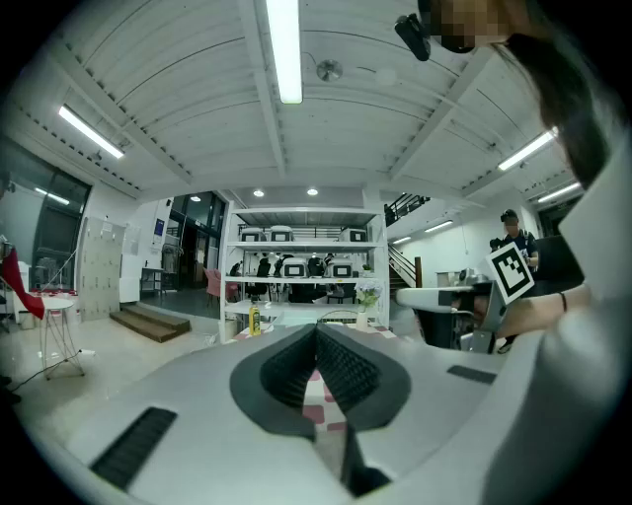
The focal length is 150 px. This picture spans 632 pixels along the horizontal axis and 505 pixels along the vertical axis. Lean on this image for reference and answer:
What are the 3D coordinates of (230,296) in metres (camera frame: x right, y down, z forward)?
(-1.905, 0.987, 3.027)

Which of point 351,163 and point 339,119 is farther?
point 351,163

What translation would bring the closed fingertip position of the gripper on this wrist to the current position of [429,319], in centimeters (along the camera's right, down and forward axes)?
(14.5, 3.6, 5.3)

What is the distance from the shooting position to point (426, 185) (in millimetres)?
2491

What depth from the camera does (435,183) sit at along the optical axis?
248.9 centimetres

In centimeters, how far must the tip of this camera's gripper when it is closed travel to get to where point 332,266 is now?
173.9

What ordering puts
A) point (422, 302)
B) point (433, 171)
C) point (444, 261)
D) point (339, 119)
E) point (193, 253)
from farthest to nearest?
point (193, 253), point (444, 261), point (433, 171), point (339, 119), point (422, 302)

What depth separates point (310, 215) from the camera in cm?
195.7

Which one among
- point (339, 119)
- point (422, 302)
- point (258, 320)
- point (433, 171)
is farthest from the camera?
point (433, 171)

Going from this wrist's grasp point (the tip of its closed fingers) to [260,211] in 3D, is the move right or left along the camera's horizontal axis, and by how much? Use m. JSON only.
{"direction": "left", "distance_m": 0.707}

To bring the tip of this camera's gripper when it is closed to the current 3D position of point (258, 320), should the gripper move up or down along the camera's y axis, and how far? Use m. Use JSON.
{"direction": "down", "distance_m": 0.292}

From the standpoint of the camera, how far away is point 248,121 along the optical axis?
1459 mm

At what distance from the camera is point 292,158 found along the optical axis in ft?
7.305

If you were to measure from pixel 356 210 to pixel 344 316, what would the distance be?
129.8 cm

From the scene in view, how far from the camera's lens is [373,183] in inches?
97.56

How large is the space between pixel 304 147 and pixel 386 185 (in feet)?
5.241

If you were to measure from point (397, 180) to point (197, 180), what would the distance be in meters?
3.943

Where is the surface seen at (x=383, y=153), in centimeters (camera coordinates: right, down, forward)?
(110.5, -161.3, 202.9)

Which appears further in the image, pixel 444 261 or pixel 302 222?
pixel 444 261

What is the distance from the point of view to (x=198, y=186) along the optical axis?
240.0 cm

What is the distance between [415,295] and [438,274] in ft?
18.717

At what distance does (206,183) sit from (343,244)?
9.347 feet

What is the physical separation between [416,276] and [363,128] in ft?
14.222

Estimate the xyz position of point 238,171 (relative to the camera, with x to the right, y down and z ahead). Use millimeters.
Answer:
(-1439, -1535, 2415)

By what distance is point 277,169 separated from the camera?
2.446 meters

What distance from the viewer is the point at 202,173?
229.8cm

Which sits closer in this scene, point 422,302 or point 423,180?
point 422,302
